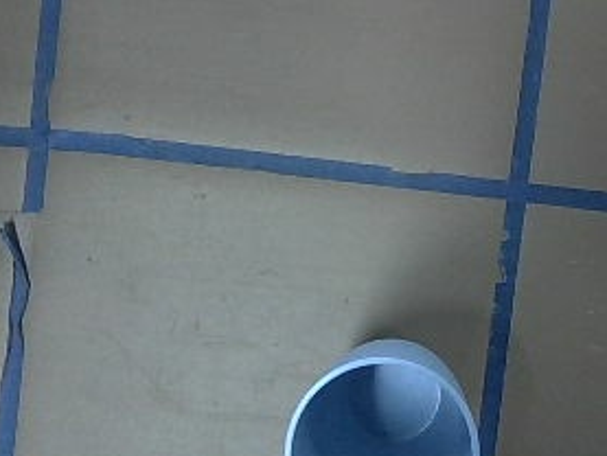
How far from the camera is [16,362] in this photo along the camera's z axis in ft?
1.779

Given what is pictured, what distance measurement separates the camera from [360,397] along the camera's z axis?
20.49 inches

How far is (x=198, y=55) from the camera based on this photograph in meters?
0.518

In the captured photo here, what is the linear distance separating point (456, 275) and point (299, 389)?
0.099 meters

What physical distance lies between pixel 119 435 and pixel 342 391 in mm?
116

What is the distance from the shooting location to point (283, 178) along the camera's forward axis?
1.699 feet

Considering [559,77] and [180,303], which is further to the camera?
[180,303]

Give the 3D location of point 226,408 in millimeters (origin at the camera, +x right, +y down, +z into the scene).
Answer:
(-38, 92, 531)

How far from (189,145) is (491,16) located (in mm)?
165

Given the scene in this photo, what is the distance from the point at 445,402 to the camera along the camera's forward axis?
50.8cm

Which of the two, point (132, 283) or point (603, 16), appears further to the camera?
point (132, 283)

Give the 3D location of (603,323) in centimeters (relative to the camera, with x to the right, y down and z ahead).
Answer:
(15.1, 4.9, 50.2)

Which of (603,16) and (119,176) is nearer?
(603,16)

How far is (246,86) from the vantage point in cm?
51.7

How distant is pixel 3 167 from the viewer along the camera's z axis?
1.756 ft

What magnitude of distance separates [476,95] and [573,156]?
5.8 cm

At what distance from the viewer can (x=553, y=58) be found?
19.49 inches

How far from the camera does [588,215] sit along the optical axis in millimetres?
499

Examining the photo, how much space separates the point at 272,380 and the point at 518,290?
5.22 inches

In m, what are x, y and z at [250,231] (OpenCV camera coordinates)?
(-0.026, 0.001, 0.522)

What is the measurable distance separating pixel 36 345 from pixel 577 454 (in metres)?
0.280
